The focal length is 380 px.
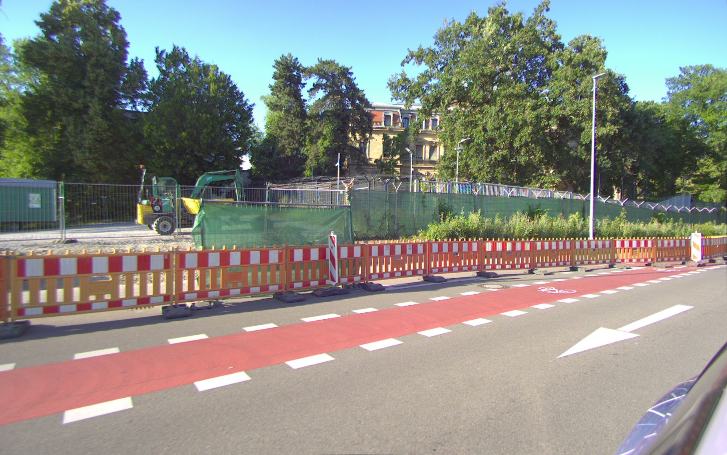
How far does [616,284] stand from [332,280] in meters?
7.32

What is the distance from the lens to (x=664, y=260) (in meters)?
16.2

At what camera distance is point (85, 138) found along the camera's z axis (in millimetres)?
25861

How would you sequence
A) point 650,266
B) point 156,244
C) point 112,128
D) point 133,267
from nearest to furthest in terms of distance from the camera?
point 133,267 < point 156,244 < point 650,266 < point 112,128

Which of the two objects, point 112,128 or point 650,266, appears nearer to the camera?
point 650,266

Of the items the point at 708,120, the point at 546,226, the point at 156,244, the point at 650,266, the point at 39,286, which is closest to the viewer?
the point at 39,286

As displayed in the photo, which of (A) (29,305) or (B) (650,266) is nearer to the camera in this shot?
(A) (29,305)

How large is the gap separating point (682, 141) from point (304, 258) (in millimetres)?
58422

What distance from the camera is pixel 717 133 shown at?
41770mm

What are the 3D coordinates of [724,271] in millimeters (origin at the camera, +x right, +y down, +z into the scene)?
(12084, 1529, 12417)

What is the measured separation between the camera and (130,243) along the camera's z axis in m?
12.8

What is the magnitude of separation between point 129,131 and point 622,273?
97.8 ft

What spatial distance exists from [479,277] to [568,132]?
31451 mm

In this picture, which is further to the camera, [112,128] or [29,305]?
[112,128]

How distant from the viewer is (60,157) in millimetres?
27859

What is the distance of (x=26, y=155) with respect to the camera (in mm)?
41906

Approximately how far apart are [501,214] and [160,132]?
891 inches

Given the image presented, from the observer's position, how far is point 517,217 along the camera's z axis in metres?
17.6

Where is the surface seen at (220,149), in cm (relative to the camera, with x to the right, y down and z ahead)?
(-1025, -530, 2796)

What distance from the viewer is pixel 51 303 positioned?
6.72 m

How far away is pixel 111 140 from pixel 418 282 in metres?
28.3

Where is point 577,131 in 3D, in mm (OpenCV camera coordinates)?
(20398, -8247, 35008)

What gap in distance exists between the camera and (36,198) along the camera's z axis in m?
22.6
